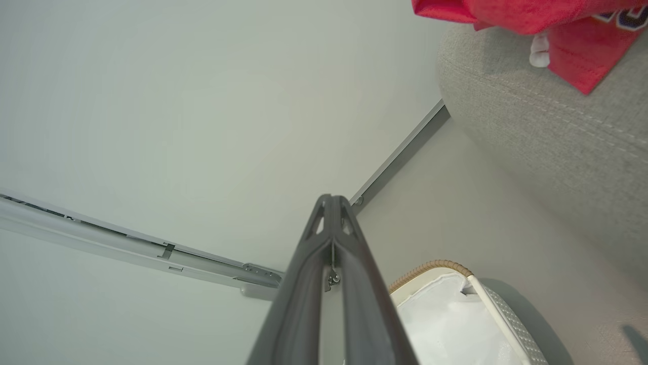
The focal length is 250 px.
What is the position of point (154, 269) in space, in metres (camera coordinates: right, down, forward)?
(-0.462, 0.239, 0.665)

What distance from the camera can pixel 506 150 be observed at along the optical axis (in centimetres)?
25.2

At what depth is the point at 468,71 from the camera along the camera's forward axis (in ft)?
0.866

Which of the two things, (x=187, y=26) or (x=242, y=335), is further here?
(x=242, y=335)

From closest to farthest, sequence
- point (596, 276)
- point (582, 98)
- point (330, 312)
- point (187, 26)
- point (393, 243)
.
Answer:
point (582, 98) → point (596, 276) → point (187, 26) → point (393, 243) → point (330, 312)

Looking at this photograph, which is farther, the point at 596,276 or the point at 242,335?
the point at 242,335

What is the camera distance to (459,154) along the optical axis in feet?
2.024

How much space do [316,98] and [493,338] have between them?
1.857ft

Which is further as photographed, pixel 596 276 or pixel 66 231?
pixel 66 231

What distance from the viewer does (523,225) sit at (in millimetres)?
441

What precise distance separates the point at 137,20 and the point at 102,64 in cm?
11.9

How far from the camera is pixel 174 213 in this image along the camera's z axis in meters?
0.728

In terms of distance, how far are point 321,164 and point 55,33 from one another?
615 millimetres

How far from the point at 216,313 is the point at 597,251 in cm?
82.0

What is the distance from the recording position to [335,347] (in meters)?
0.702

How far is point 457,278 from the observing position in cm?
38.5

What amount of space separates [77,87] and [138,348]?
0.577 meters

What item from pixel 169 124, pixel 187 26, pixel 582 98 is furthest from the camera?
pixel 169 124

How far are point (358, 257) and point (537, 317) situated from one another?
479 millimetres

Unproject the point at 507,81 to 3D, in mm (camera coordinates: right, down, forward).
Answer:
(163, -89, 215)

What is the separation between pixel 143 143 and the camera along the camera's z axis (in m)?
0.592

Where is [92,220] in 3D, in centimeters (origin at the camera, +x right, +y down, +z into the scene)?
(-66.0, 11.1, 68.8)

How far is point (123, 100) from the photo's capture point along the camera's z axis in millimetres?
529
